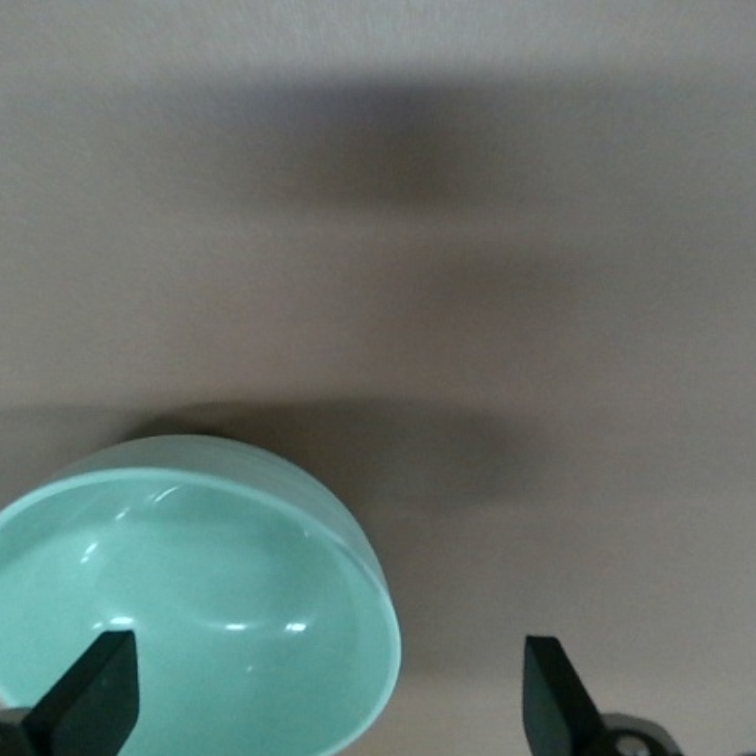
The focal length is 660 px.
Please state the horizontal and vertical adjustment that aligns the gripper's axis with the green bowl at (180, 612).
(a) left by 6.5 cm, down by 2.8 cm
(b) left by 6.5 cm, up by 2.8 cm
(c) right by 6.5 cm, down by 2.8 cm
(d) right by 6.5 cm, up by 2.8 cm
(a)
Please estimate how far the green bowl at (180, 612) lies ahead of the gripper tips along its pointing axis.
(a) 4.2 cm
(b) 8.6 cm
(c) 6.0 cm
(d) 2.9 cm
(b)
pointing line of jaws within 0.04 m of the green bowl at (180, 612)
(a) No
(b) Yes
(a)
